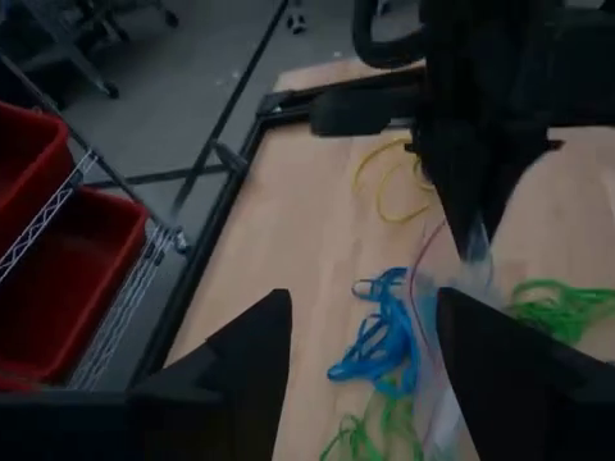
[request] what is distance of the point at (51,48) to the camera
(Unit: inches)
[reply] 124 in, roughly.
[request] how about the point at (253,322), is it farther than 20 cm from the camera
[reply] No
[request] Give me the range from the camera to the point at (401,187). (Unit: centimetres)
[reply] That's 52 cm.
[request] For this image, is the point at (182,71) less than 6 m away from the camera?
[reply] Yes
